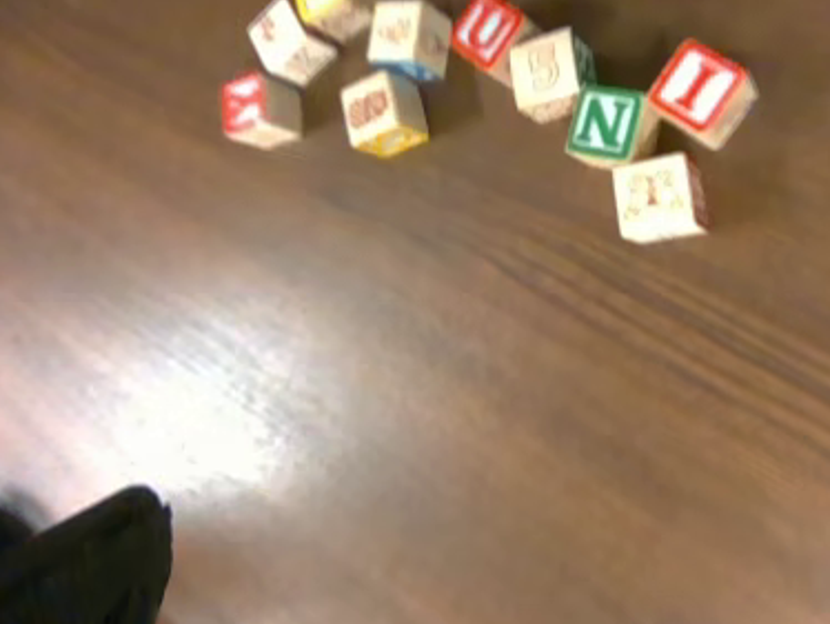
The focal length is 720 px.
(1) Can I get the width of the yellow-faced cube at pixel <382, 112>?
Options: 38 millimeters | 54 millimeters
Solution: 38 millimeters
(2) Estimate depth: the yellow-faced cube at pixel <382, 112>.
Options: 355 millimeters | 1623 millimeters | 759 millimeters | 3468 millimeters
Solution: 355 millimeters
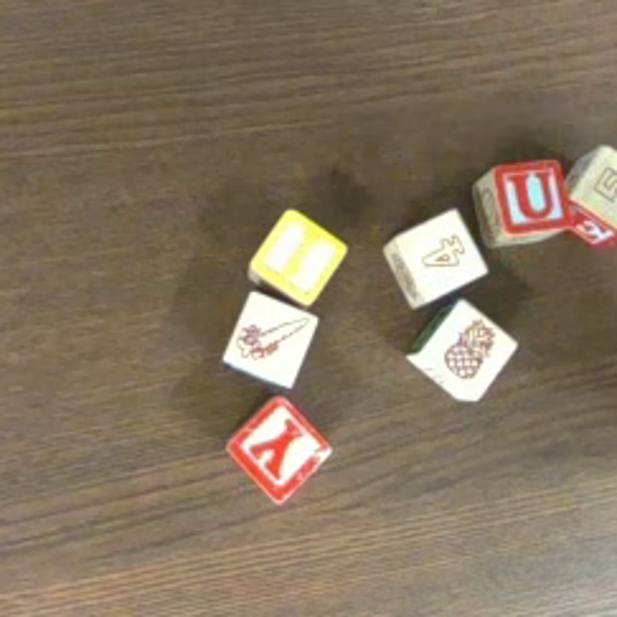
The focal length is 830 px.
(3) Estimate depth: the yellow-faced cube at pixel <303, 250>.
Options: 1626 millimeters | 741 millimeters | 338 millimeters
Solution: 338 millimeters
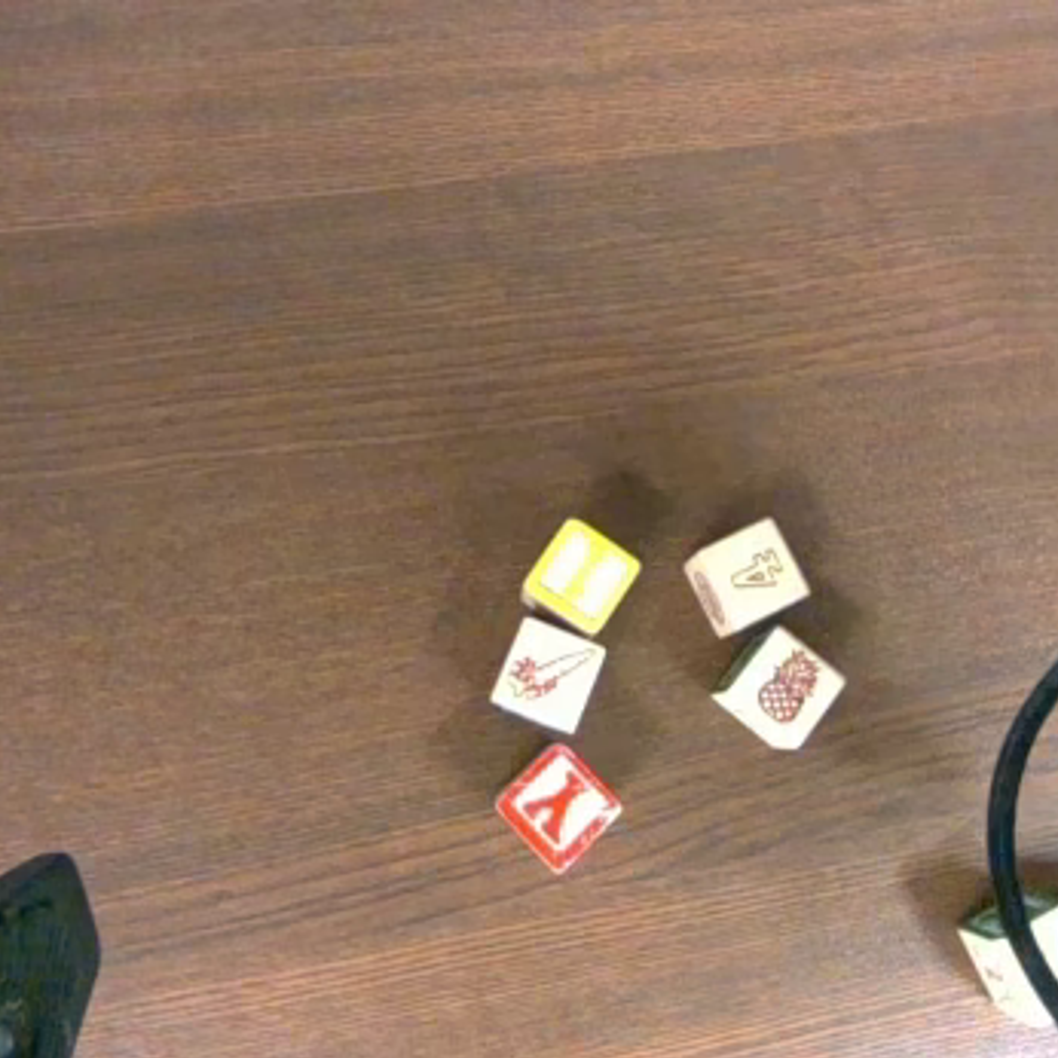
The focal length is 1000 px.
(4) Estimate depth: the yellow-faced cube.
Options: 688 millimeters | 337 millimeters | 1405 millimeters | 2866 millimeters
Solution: 337 millimeters
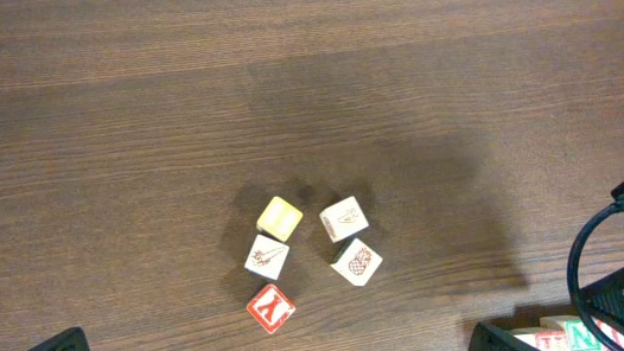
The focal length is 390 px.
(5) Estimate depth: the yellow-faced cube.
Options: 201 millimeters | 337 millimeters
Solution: 337 millimeters
